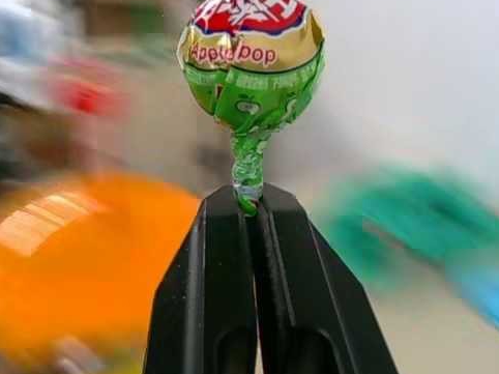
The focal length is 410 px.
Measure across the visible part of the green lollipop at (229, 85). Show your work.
True span ≈ 2.8 cm
Edges: (178, 60), (296, 119)
Span in pixels = √((296 - 178)² + (119 - 60)²) = 132 px
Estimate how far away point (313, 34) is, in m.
0.081
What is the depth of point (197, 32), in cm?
8.4
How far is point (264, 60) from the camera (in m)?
0.078
